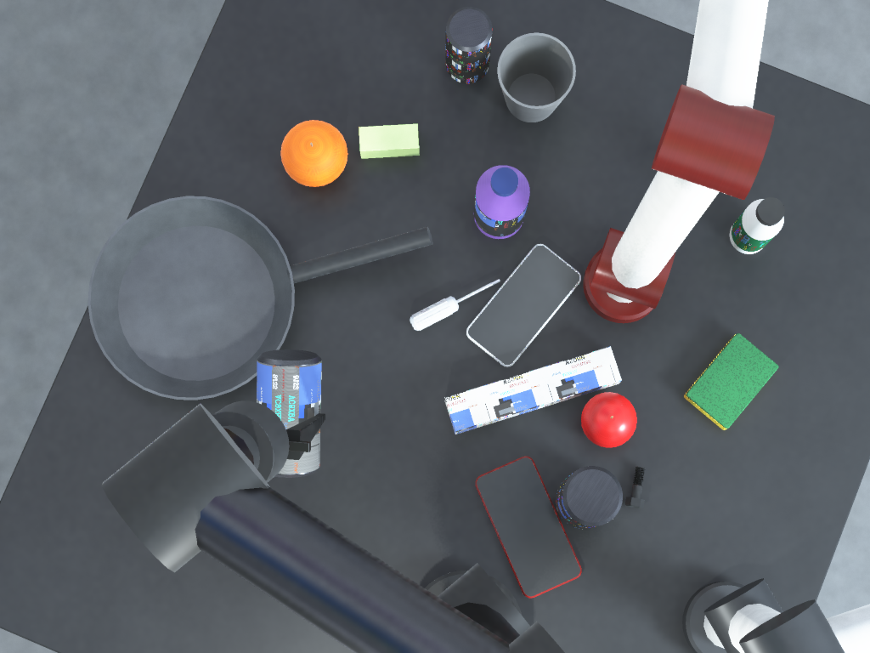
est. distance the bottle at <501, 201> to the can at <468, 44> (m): 0.19
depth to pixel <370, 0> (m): 2.05
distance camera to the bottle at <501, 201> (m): 1.86
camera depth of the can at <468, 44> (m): 1.90
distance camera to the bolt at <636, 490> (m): 1.94
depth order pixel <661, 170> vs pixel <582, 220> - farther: pixel <582, 220>
